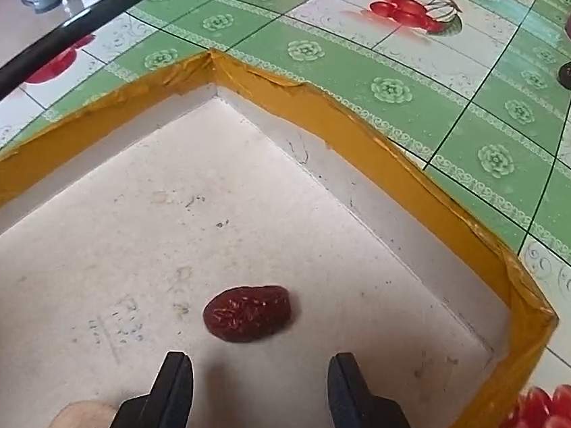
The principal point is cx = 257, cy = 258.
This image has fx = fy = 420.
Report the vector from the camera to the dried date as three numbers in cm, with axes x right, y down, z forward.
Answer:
(-0.2, 1.9, 13.7)
